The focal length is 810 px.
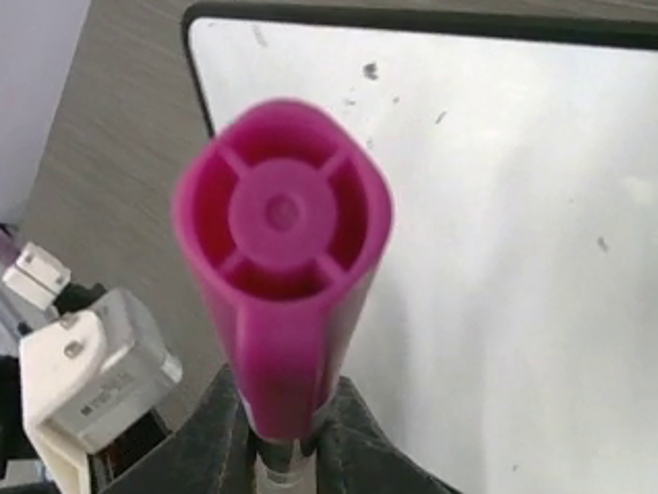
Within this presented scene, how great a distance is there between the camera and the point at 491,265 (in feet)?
0.858

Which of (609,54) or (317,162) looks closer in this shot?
(317,162)

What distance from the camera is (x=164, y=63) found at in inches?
24.50

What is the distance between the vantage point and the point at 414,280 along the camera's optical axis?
29.2cm

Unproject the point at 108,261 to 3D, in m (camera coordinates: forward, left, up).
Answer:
(0.640, 0.176, -0.012)

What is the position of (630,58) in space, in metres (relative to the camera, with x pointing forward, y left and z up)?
(0.193, -0.070, 0.044)

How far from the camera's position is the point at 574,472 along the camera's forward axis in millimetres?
280

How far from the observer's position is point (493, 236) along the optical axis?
0.255 metres

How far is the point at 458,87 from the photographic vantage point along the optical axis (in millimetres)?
238

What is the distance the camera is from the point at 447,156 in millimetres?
253

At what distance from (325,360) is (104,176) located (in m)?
0.613

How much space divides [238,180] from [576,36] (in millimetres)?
158

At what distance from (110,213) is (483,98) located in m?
0.470

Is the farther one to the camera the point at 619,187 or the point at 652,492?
the point at 652,492

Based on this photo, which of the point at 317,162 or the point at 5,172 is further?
the point at 5,172

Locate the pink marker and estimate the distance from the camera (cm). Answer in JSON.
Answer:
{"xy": [282, 236], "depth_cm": 6.5}

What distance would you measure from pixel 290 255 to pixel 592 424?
0.223 metres

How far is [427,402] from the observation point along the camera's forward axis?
328 mm
